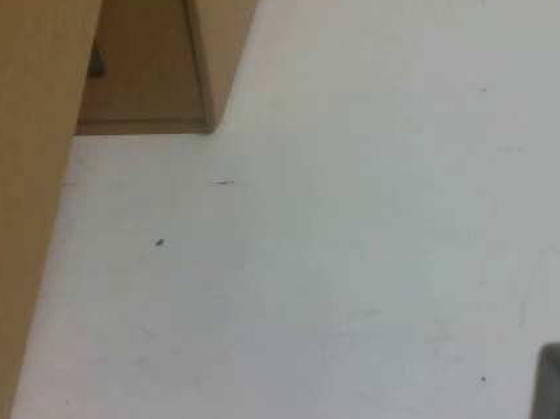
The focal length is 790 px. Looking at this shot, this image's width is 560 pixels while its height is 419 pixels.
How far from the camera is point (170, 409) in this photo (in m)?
0.278

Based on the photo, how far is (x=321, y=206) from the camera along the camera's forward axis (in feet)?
1.172

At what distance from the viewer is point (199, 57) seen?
0.377 metres

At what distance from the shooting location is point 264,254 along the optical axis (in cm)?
33.6

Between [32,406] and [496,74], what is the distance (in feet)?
0.941

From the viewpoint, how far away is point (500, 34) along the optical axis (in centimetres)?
46.0

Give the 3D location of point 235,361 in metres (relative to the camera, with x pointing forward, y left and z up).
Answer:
(0.291, 0.016, -0.057)

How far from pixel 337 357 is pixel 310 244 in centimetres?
6.4

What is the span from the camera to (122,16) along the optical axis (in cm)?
36.4

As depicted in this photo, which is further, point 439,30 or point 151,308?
point 439,30

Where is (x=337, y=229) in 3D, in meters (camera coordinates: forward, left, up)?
(0.344, -0.025, -0.009)

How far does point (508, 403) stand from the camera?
10.41 inches

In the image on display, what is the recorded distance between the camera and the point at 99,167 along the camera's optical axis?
0.399 meters

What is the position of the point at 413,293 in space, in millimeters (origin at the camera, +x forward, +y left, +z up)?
(309, -52, -33)

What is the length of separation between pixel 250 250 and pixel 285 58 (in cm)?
16.6

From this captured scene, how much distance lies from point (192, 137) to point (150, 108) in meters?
0.025

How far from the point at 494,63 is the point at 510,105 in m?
0.042

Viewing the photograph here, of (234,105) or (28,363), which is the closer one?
(28,363)

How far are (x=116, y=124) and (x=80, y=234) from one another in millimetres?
79

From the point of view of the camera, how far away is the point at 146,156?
1.320ft
